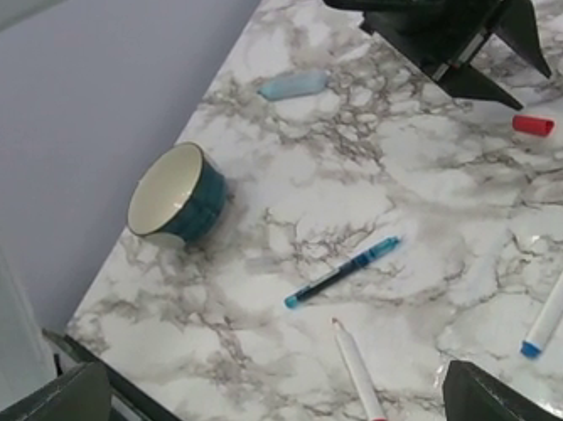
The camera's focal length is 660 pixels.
Rotating the image by a full turn, which half holds the blue cup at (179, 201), left or right?
Answer:
left
If you spun the picture half a turn, which of the red cap at (530, 125) or the blue cup would sit higher in the frame?
Answer:
the blue cup
A tight bounding box around the red cap at (530, 125) must grow to also include the blue cup. Which side edge has to be pushed outward, the left or right one?
Answer:
left
Looking from the bottom of the picture upward, is the blue cup seen later than the red cap at (530, 125)?
Answer:
no
